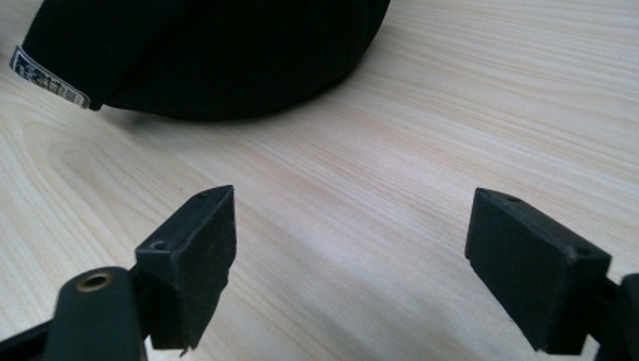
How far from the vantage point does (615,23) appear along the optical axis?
0.211m

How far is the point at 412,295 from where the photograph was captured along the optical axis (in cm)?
12.3

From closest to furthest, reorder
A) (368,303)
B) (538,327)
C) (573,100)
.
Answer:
1. (538,327)
2. (368,303)
3. (573,100)

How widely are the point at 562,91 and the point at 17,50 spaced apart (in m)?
0.273

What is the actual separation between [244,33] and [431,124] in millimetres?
104

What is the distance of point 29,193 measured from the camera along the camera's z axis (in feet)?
0.576

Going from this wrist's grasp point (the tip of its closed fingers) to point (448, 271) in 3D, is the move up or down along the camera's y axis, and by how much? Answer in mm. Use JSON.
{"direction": "down", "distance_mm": 29}

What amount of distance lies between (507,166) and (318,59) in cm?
10.9

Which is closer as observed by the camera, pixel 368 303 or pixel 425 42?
pixel 368 303

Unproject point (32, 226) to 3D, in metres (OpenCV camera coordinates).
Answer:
(-0.143, 0.023, 0.162)

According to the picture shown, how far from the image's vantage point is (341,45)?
0.588 ft

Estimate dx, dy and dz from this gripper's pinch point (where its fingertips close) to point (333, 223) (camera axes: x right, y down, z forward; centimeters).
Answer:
(-0.2, 1.3, 3.2)

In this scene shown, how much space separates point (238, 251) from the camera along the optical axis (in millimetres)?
141

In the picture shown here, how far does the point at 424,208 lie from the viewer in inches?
5.70

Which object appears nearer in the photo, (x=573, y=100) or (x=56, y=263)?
(x=56, y=263)

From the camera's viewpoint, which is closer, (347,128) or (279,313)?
(279,313)

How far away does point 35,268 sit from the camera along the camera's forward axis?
147 millimetres

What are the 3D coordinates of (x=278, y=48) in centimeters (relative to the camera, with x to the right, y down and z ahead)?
(-2.0, -6.4, 16.0)

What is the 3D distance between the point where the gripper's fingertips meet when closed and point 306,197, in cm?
4.4

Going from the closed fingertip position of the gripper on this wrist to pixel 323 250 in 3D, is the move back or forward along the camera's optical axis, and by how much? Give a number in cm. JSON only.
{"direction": "forward", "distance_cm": 2.5}

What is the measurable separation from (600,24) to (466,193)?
0.171 meters

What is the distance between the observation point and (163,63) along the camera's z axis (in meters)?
0.149

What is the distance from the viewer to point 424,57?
0.688 feet

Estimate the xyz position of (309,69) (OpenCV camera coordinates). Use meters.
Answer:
(-0.005, -0.060, 0.177)

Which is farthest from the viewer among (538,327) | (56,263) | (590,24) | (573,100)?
(590,24)

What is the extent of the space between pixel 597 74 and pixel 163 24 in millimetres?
229

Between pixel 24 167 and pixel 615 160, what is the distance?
309mm
